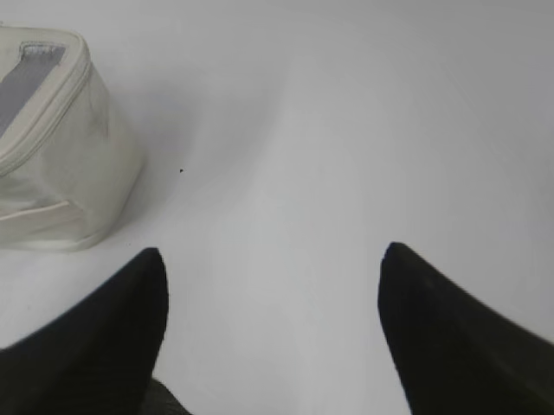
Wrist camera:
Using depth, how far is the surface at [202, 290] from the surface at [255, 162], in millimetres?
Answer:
roughly 130 millimetres
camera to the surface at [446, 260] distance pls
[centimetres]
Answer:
roughly 34.6 centimetres
